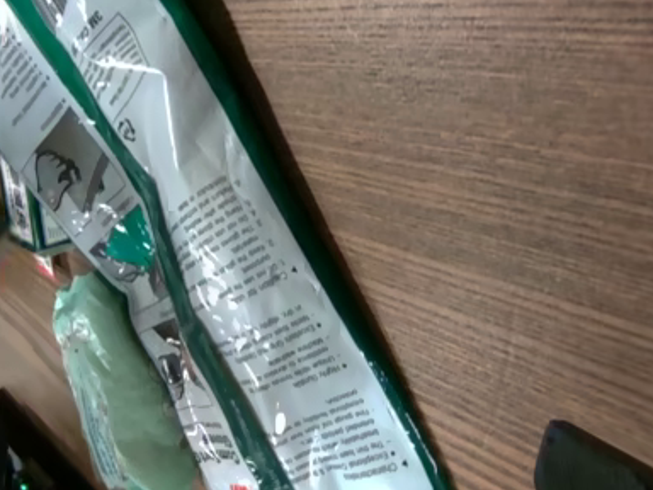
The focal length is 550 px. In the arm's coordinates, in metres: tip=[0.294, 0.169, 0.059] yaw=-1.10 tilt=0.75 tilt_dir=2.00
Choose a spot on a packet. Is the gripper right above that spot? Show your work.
Packet: pixel (193, 262)
Going straight down, the gripper lands at: (464, 300)
Offset right in the picture ~ -0.086 m
Offset up in the picture ~ -0.010 m (measured parallel to the ground, though from here the point appears above the landing spot)
Picture right, in the arm's axes = (cos(yaw), sin(yaw)) = (cos(-1.10), sin(-1.10)) = (0.454, -0.891)
Picture up, in the arm's axes = (-sin(yaw), cos(yaw)) = (0.891, 0.454)
Move = offset right * picture right + offset up * picture up = -0.086 * (0.454, -0.891) + (-0.010) * (0.891, 0.454) = (-0.048, 0.072) m
Goal = tip + move = (0.294, 0.169) + (-0.048, 0.072) = (0.246, 0.241) m
Distance to move = sqrt((-0.048)**2 + 0.072**2) = 0.087 m
Lined up (within 0.02 m)? 0.087 >= 0.02, so no
